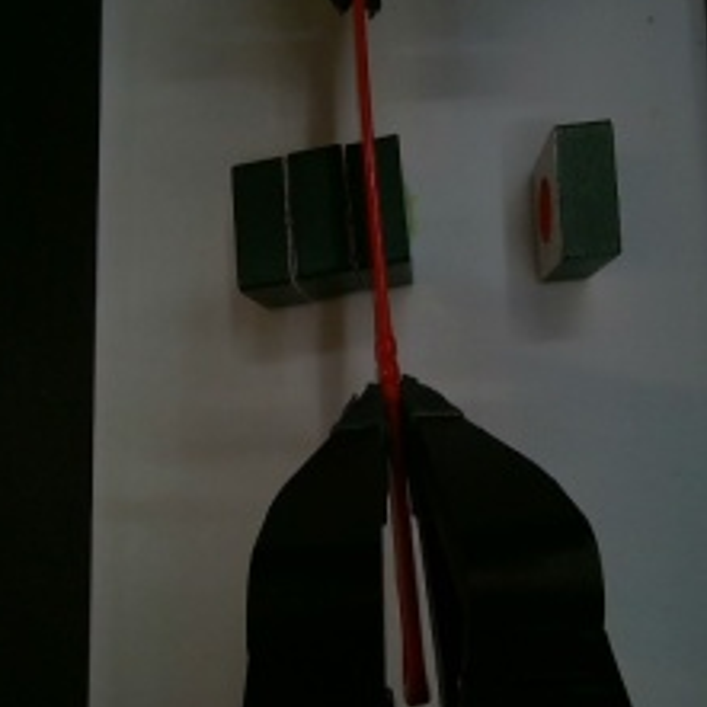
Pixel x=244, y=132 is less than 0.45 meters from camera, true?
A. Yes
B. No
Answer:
A
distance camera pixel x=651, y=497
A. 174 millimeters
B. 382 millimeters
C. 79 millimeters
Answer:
A
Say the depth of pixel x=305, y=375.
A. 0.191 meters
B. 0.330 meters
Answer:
A
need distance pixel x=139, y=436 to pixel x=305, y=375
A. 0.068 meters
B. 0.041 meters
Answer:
A
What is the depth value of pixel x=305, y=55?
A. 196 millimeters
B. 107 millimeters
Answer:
A
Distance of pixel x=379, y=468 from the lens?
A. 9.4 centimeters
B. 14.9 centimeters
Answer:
A
